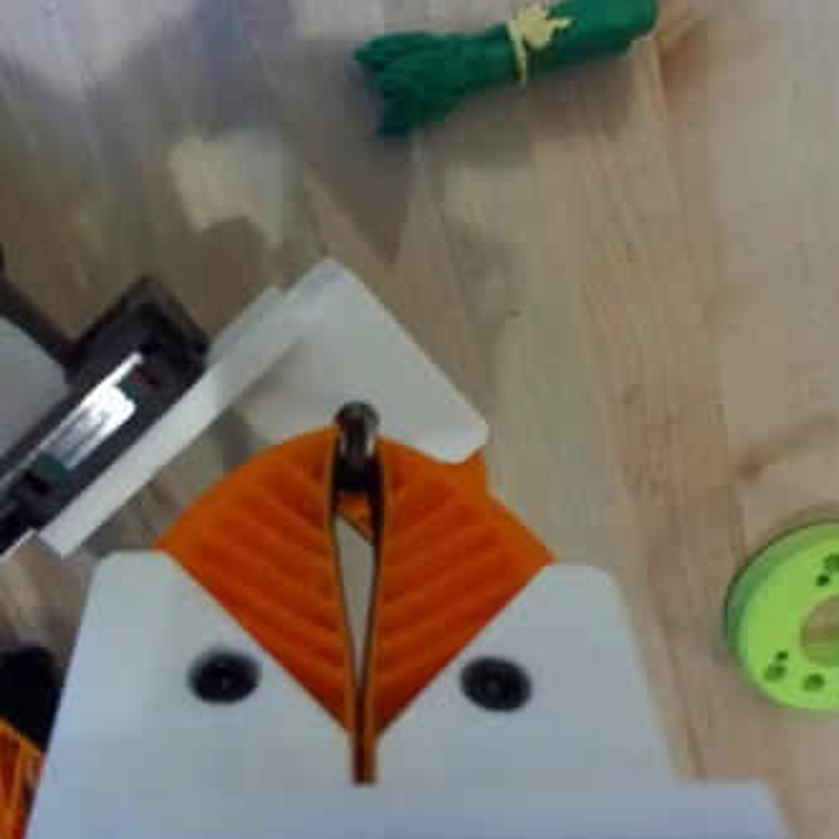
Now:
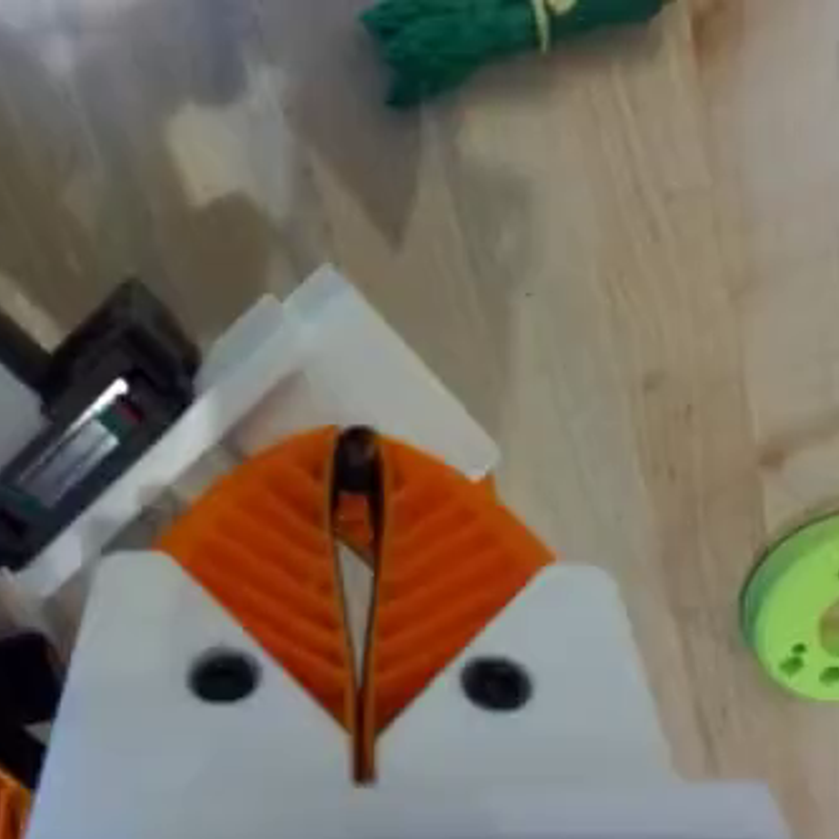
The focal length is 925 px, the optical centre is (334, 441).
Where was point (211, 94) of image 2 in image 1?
[215, 127]
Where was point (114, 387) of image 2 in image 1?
[131, 359]
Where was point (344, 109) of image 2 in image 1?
[339, 139]
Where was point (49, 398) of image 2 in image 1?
[71, 369]
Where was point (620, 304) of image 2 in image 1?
[599, 321]
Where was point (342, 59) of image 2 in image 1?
[336, 92]
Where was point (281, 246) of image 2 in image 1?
[279, 266]
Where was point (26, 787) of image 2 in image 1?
[39, 756]
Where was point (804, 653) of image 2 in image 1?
[787, 661]
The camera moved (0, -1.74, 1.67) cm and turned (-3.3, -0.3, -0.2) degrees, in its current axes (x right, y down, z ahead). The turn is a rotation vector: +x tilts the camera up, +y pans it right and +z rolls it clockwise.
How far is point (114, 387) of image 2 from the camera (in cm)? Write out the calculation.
In image 1: (131, 359)
Lens distortion: small
With the camera's turn undone = (131, 359) rotated by (3.3, 0.3, 0.2) degrees = (135, 304)
Parallax in y = 304 - 387 = -83 px
Pixels from centre = 304 - 441 = -137 px
Depth = (focal length · move down - pixels from centre · move ahead) / parallax = (925 · (-1.74) - (-137) · 1.67) / (-83) = (-1609.5 - (-228.79)) / (-83) = -1380.71 / (-83) = 16.6 cm
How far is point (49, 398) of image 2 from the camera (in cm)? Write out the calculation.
In image 1: (71, 369)
Lens distortion: small
With the camera's turn undone = (71, 369) rotated by (3.3, 0.3, 0.2) degrees = (75, 314)
Parallax in y = 314 - 398 = -84 px
Pixels from centre = 314 - 441 = -127 px
Depth = (focal length · move down - pixels from centre · move ahead) / parallax = (925 · (-1.74) - (-127) · 1.67) / (-84) = (-1609.5 - (-212.09)) / (-84) = -1397.41 / (-84) = 16.6 cm
